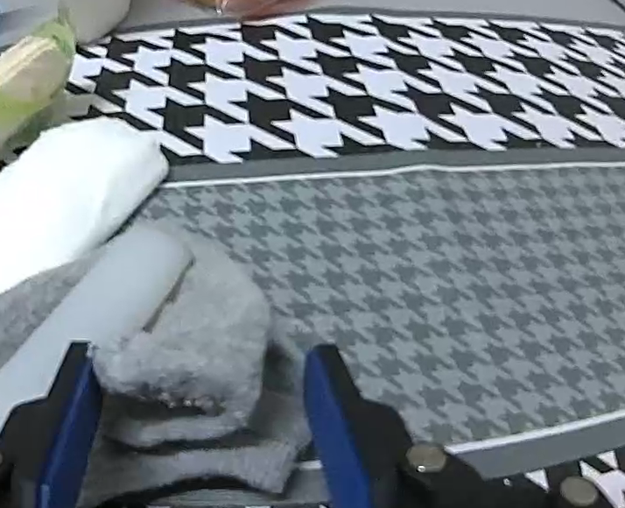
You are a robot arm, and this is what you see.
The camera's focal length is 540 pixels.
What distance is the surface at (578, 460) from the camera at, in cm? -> 13.0
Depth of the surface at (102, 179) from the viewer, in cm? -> 17.3
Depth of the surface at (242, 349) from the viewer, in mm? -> 105
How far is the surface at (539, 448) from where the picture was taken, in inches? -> 5.2
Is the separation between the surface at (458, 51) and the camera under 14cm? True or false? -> False
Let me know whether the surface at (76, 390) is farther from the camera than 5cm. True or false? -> True
